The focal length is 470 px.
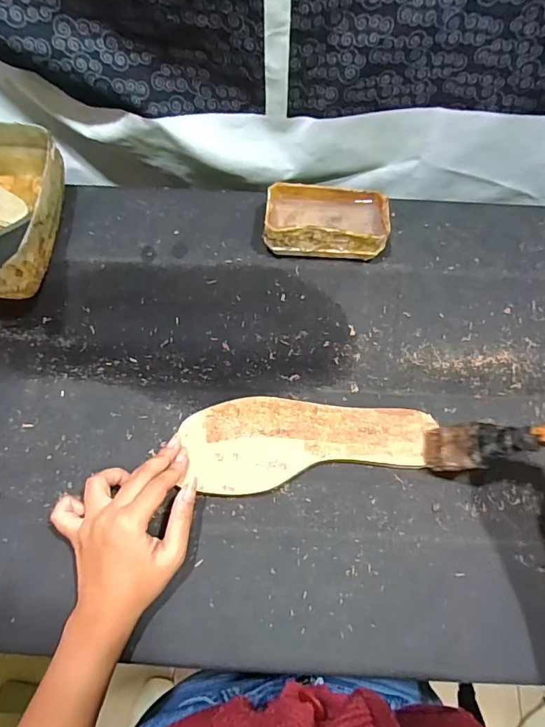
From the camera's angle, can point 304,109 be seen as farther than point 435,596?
Yes

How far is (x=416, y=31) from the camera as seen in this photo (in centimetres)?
56.9

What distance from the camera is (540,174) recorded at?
2.494 feet

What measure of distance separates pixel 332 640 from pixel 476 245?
1.365 feet

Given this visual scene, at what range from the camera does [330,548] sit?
387 millimetres

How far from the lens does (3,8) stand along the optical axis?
54.7 centimetres

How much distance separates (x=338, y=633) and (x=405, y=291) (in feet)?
1.079

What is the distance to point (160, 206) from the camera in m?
0.527

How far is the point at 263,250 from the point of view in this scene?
0.506 metres

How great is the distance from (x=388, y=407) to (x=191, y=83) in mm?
505

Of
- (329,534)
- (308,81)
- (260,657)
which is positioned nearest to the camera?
(260,657)

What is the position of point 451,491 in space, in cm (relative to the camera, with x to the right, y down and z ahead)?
(15.6, 11.2, 40.9)

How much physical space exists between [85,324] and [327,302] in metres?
0.264

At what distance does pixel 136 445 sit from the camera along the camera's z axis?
0.422m

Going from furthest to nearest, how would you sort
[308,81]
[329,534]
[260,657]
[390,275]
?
[308,81] → [390,275] → [329,534] → [260,657]

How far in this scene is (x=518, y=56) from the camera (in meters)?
0.594

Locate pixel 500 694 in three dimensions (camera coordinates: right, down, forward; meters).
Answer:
(0.522, 0.756, 1.068)

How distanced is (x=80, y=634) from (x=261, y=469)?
17.7 centimetres

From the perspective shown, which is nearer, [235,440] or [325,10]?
[235,440]

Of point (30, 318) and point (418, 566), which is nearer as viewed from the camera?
point (418, 566)

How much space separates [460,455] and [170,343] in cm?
30.4

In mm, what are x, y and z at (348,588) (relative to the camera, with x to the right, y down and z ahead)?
(61, 180, 375)

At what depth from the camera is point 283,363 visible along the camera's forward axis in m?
0.486
